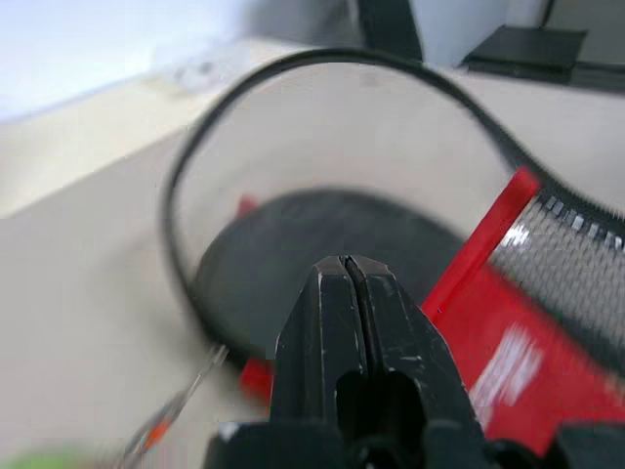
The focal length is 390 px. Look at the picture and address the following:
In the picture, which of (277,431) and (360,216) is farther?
(360,216)

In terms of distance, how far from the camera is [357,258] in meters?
0.089

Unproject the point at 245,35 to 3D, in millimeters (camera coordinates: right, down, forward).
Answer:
(-127, -394, 749)

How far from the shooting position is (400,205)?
11.86 inches

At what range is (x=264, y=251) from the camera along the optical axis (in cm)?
26.4

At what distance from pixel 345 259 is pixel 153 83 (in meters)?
0.581

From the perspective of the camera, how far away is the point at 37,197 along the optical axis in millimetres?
347

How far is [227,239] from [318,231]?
65 millimetres

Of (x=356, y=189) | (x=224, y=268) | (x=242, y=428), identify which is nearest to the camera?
(x=242, y=428)

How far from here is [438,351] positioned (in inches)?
2.52

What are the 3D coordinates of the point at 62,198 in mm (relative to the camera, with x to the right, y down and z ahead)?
(-221, -35, 343)

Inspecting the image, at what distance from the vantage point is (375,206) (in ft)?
0.985

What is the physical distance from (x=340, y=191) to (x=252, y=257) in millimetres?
97

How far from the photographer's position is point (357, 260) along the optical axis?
8.7 cm

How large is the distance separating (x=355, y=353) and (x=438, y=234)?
22.1 centimetres

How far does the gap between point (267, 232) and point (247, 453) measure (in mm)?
234

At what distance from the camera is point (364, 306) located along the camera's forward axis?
0.071m

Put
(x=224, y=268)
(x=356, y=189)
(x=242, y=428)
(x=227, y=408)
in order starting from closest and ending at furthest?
(x=242, y=428) < (x=227, y=408) < (x=224, y=268) < (x=356, y=189)

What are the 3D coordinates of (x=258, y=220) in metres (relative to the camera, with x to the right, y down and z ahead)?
(-0.039, -0.013, 0.288)

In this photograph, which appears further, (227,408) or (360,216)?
(360,216)

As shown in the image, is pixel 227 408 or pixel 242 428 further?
pixel 227 408

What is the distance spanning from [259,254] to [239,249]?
0.015 metres

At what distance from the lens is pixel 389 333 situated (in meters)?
0.065
